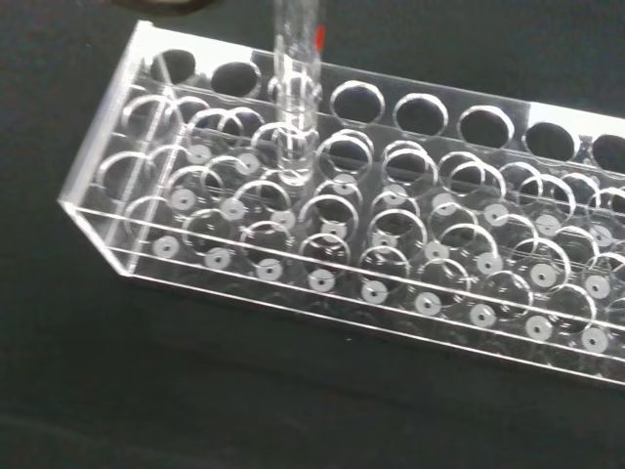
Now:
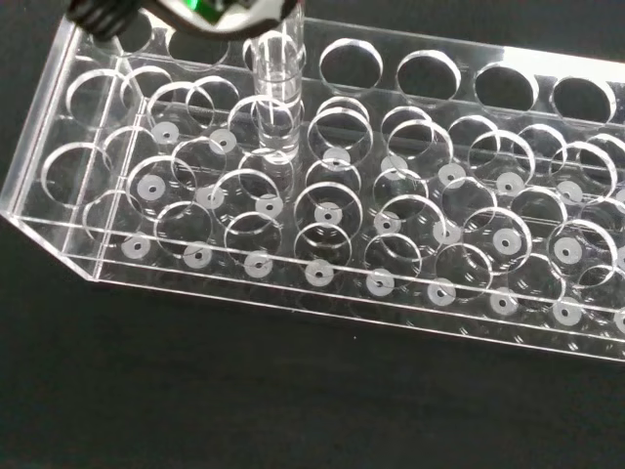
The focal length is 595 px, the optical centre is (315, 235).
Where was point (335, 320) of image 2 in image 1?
[333, 323]
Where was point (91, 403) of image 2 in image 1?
[116, 379]
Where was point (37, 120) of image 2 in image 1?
[96, 132]
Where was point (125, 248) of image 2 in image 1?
[156, 249]
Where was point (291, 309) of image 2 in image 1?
[296, 310]
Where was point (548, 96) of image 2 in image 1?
[521, 136]
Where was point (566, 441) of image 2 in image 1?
[533, 443]
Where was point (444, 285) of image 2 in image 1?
[431, 298]
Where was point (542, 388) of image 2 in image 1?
[514, 395]
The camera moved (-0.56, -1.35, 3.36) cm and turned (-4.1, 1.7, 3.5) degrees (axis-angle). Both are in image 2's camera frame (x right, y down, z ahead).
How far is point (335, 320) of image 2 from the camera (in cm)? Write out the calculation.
Same point in image 1: (333, 323)
Lens distortion: small
Without the rotation = (333, 323) rotated by (4.1, -1.7, -3.5) degrees = (319, 279)
Disparity in y = 279 - 320 = -41 px
Pixels from centre = 279 - 235 = 44 px
Depth = (focal length * move down - pixels from centre * move ahead) / disparity = (595 * (-1.35) - 44 * 3.36) / (-41) = (-803.25 - 147.84) / (-41) = -951.09 / (-41) = 23.2 cm
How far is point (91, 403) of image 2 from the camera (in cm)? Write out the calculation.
Same point in image 1: (116, 379)
Lens distortion: small
Without the rotation = (116, 379) rotated by (4.1, -1.7, -3.5) degrees = (107, 348)
Disparity in y = 348 - 403 = -55 px
Pixels from centre = 348 - 235 = 113 px
Depth = (focal length * move down - pixels from centre * move ahead) / disparity = (595 * (-1.35) - 113 * 3.36) / (-55) = (-803.25 - 379.68) / (-55) = -1182.93 / (-55) = 21.5 cm
